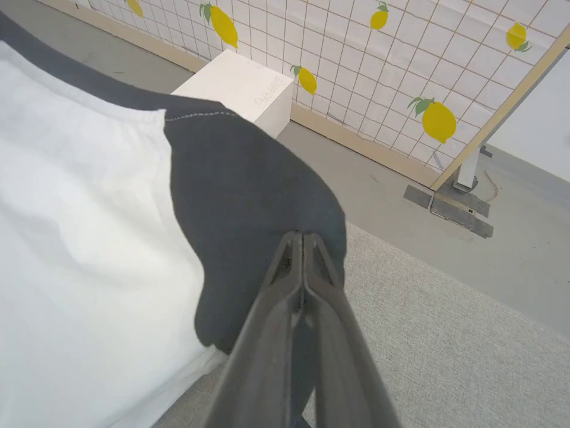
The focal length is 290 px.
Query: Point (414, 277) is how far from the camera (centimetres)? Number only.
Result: 31.4
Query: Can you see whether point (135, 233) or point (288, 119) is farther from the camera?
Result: point (288, 119)
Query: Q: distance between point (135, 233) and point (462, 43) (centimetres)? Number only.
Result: 61.9
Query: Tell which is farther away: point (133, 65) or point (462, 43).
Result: point (133, 65)
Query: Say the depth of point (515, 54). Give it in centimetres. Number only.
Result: 48.3
